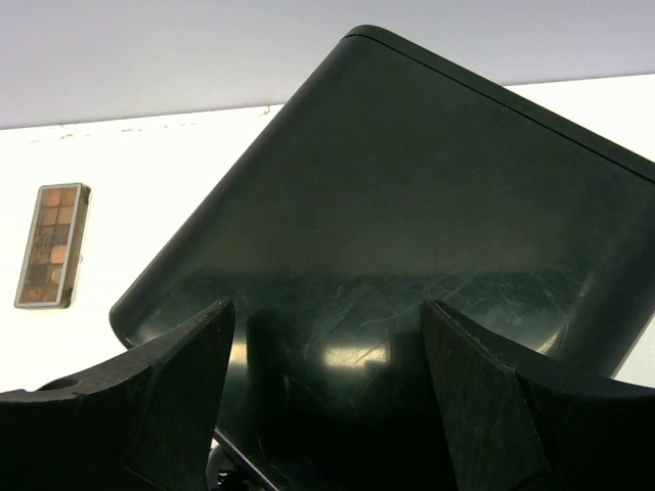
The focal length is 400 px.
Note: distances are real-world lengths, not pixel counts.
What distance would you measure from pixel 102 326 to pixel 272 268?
0.29 meters

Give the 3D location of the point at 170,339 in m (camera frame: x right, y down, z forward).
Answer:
(-0.042, 0.024, 0.104)

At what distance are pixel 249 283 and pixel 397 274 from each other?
2.40 inches

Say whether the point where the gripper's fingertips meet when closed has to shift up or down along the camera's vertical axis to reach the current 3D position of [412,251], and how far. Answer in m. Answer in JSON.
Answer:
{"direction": "up", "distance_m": 0.022}

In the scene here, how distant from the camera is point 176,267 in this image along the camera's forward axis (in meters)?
0.18

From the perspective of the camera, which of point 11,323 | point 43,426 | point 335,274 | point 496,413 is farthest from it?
point 11,323

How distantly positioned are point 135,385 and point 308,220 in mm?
106

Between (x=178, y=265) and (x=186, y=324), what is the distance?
6.5cm

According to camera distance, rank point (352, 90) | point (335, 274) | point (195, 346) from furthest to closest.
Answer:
point (352, 90)
point (335, 274)
point (195, 346)

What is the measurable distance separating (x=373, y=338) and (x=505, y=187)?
0.08 metres

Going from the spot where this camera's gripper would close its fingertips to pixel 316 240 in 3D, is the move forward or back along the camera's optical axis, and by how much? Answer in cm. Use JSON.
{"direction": "forward", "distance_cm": 2.0}

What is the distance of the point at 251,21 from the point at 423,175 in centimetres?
23.7

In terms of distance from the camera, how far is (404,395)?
0.476 ft

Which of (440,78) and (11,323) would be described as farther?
(11,323)

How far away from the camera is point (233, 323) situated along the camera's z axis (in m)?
0.15

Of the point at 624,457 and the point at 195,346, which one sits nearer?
the point at 624,457

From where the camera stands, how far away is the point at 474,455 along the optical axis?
9.9 centimetres

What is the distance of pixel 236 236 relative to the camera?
175 mm

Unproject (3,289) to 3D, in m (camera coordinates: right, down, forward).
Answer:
(-0.331, 0.042, 0.401)

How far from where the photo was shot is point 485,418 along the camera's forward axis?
0.09 m

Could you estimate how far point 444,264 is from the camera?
158mm

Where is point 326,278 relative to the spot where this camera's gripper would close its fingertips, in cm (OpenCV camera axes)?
(0.0, -1.1, 1.4)

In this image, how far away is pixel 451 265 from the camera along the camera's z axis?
15.7 cm

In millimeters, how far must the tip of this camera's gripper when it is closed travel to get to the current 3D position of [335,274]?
19

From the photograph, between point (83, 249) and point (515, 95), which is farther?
point (83, 249)

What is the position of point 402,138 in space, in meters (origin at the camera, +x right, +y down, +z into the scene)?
(0.031, -0.048, 0.176)

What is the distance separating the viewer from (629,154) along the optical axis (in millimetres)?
159
